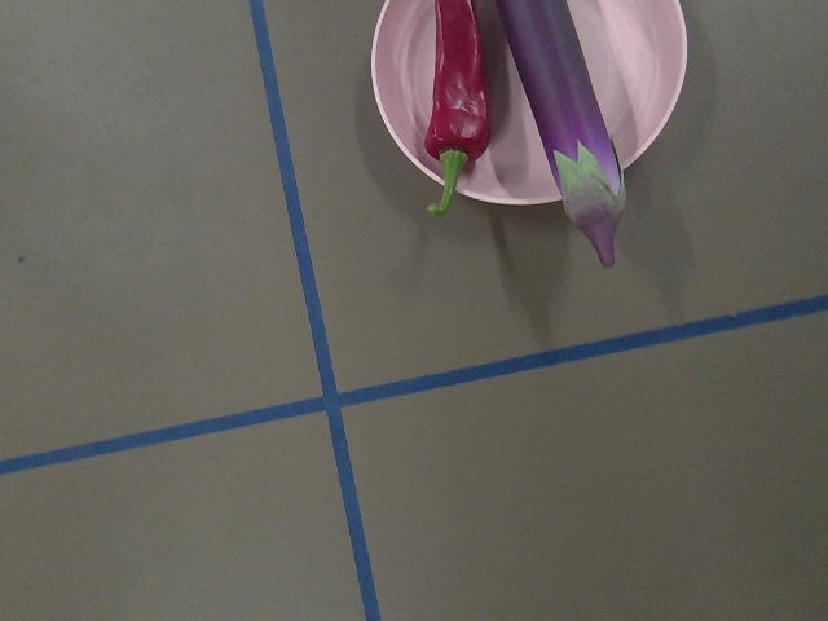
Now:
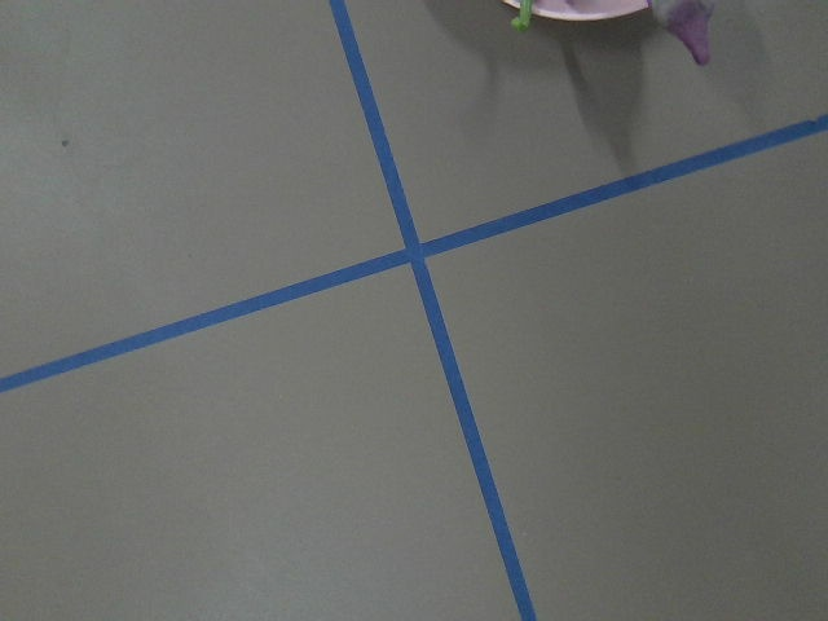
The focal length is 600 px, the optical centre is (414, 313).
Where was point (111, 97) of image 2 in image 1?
[69, 221]
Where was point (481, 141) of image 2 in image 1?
[406, 301]
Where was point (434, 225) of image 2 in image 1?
[352, 377]
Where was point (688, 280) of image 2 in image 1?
[596, 462]
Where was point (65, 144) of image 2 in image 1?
[21, 260]
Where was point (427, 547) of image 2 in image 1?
out of view
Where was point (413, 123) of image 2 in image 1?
[343, 277]
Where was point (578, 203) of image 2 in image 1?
[494, 373]
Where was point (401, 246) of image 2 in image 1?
[319, 394]
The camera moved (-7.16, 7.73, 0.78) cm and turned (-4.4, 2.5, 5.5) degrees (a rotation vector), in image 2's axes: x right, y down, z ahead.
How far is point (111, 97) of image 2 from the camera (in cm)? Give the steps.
Match in image 1: (69, 221)
Lens distortion: small
With the camera's turn undone = (69, 221) rotated by (4.4, -2.5, -5.5) degrees = (19, 206)
Parallax in y = 206 − 97 = 109 px
Pixels from centre = 206 − 313 = -107 px
Depth = (focal length × move down − pixels from centre × move ahead) / parallax = (600 × 7.73 − (-107) × 0.78) / 109 = (4638 − (-83.46)) / 109 = 4721.46 / 109 = 43.3 cm
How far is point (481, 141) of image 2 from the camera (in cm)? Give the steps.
Match in image 1: (406, 301)
Lens distortion: small
With the camera's turn undone = (406, 301) rotated by (4.4, -2.5, -5.5) degrees = (376, 257)
Parallax in y = 257 − 141 = 116 px
Pixels from centre = 257 − 313 = -56 px
Depth = (focal length × move down − pixels from centre × move ahead) / parallax = (600 × 7.73 − (-56) × 0.78) / 116 = (4638 − (-43.68)) / 116 = 4681.68 / 116 = 40.4 cm
